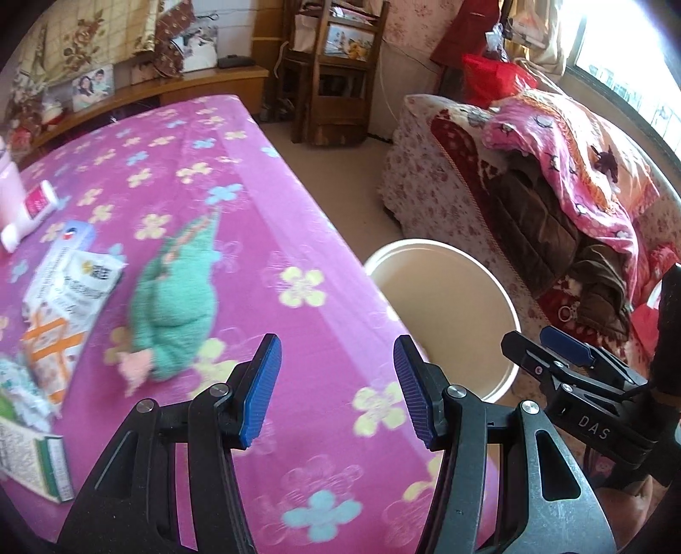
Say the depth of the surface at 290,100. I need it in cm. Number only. 130.6
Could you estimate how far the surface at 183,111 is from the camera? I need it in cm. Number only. 41.5
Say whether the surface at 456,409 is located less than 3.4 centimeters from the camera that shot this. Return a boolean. False
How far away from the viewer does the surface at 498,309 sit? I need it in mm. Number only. 369
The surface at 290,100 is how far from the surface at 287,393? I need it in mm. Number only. 1645
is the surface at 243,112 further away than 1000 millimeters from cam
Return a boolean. False
